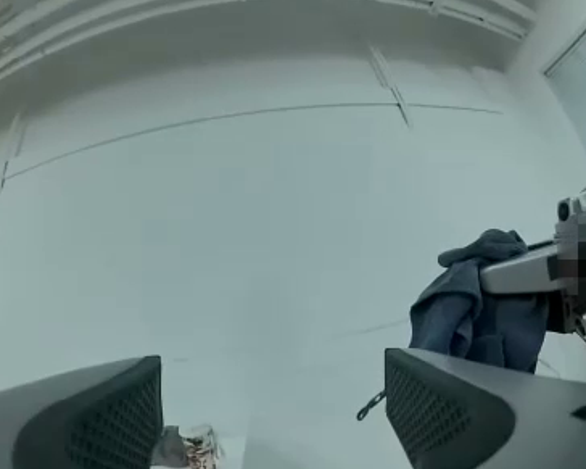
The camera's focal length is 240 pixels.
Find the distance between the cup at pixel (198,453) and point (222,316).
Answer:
0.524 metres.
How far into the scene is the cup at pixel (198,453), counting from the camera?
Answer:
0.638 metres.
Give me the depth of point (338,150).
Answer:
1.150 metres.
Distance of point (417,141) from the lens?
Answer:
1.223 metres.
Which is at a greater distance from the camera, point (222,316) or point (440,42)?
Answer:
Point (440,42).
